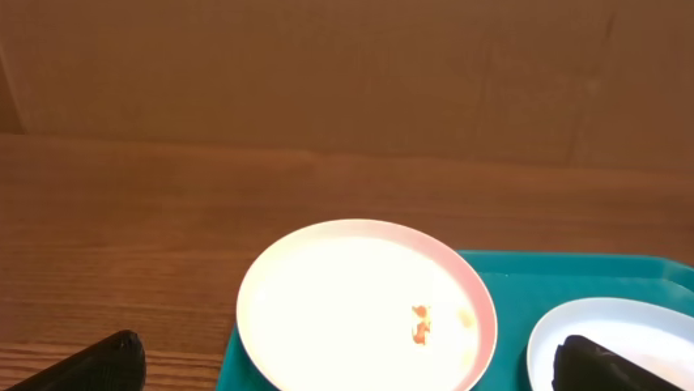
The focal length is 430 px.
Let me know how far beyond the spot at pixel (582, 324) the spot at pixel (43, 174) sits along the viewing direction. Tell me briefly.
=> The spot at pixel (43, 174) is 19.5 cm farther back.
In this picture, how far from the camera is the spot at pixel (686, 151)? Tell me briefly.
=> I'd estimate 61.3 cm.
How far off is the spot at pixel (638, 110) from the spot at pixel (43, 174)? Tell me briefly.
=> Around 78.5 cm, point to point.
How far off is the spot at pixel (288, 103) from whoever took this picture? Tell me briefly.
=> 59.3 cm.
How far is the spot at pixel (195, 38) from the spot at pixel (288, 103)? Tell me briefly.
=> Around 14.4 cm, point to point.
